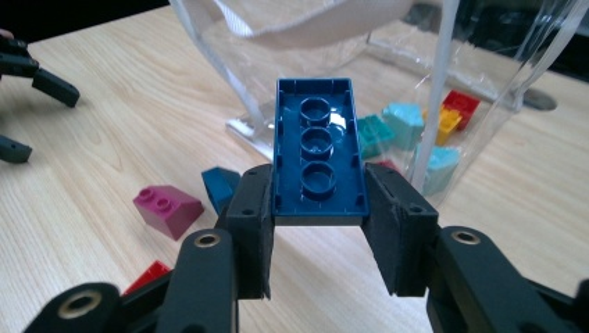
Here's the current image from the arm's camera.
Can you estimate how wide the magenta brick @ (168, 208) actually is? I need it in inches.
1.6 in
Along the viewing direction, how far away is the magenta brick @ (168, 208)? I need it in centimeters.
20.3 cm
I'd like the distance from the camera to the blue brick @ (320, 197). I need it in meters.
0.094 m
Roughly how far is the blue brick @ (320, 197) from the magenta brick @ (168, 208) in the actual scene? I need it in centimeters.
14.4 cm
